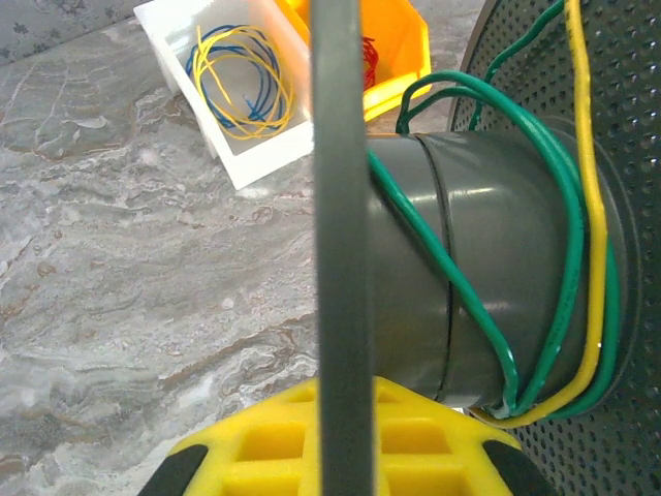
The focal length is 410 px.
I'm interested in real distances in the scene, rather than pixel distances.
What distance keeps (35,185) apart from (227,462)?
434 mm

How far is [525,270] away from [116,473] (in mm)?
365

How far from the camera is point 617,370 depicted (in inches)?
4.40

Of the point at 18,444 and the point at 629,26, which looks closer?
the point at 629,26

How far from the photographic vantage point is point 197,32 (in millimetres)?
391

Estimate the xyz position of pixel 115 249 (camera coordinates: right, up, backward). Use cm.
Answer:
(-20.7, -0.1, -37.9)

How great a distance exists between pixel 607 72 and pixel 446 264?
70 millimetres

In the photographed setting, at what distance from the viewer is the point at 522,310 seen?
0.347ft

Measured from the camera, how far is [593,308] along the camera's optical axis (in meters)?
0.103

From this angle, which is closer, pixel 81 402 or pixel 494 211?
pixel 494 211

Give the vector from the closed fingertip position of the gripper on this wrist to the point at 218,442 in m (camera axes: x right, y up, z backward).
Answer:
(-0.021, 0.003, 0.026)

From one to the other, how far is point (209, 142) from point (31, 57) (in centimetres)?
22.4

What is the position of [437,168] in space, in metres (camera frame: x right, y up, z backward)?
(0.028, 0.022, -0.111)

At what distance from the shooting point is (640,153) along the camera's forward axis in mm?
101

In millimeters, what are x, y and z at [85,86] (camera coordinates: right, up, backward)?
(-264, 171, -423)

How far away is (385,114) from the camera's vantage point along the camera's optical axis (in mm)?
459

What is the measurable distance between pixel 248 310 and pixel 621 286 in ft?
1.042

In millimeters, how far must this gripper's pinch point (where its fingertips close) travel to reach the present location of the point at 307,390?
13

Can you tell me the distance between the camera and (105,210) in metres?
0.388

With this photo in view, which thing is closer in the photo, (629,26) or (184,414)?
(629,26)

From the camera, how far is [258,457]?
70 mm

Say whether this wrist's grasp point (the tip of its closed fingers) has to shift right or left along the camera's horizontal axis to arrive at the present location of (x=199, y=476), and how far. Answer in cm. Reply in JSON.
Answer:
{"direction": "left", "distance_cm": 2.1}

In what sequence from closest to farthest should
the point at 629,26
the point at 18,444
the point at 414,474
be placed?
the point at 414,474, the point at 629,26, the point at 18,444

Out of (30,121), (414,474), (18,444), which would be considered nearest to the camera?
(414,474)

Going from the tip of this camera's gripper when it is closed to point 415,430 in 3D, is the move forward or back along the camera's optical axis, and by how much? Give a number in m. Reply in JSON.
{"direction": "back", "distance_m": 0.023}

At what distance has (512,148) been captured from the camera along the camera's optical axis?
0.381ft

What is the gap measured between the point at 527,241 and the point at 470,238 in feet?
0.050
